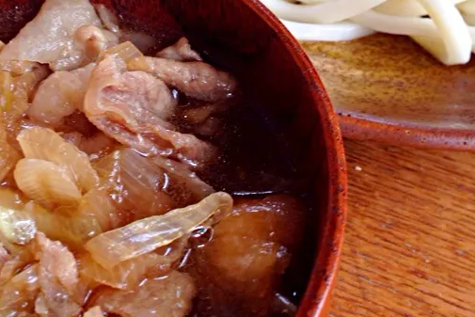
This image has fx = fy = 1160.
Input: For my lab report, what is the width of the translucent onion slice seen at 157,229?
Output: ~0.7 cm
Input: From end to end, how long is the translucent onion slice seen at 157,229?
Output: ~3.5 cm
Input: Let me know the depth of the translucent onion slice seen at 157,229.
Output: ~26.9 cm
